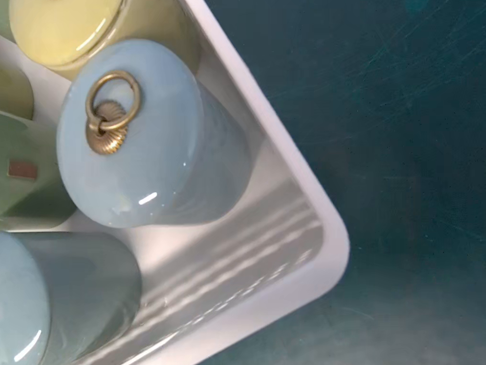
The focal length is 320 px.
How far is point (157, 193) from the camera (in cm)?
14.5
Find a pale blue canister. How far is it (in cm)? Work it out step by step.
Location: (145, 136)
Opposite edges: (78, 208), (208, 91)
Size in the image = sqrt((208 - 78)^2 + (208 - 91)^2) = 175 px
Actual size: about 8.0 cm
Distance = focal length * actual size / size in the image = 320 * 8.0 / 175 = 14.6 cm
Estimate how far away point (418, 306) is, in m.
0.17
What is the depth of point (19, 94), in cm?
26.0
